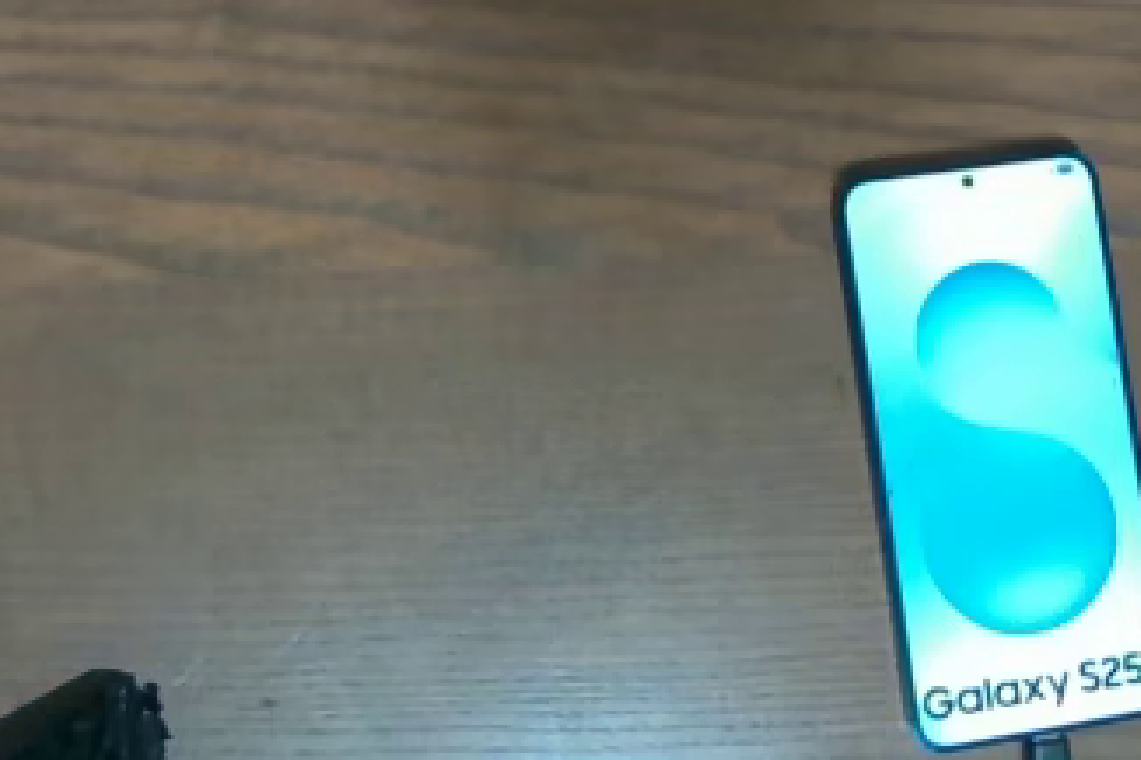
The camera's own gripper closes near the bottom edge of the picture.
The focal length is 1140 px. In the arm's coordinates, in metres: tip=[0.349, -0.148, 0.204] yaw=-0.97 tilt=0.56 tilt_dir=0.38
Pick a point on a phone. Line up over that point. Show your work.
Phone: at (967, 229)
Spot straight below the gripper: (559, 532)
Gap right in the picture ≈ 0.110 m
Gap up in the picture ≈ 0.082 m
Picture right, in the arm's axes = (cos(yaw), sin(yaw)) = (cos(-0.97), sin(-0.97)) = (0.565, -0.825)
Picture up, in the arm's axes = (-sin(yaw), cos(yaw)) = (0.825, 0.565)
Move = gap right * picture right + gap up * picture up = 0.110 * (0.565, -0.825) + 0.082 * (0.825, 0.565) = (0.130, -0.044) m
New position = tip + move = (0.349, -0.148) + (0.130, -0.044) = (0.479, -0.192) m
Distance to move = sqrt(0.130^2 + (-0.044)^2) = 0.137 m
Already lined up (within 0.02 m)? 0.137 >= 0.02, so no
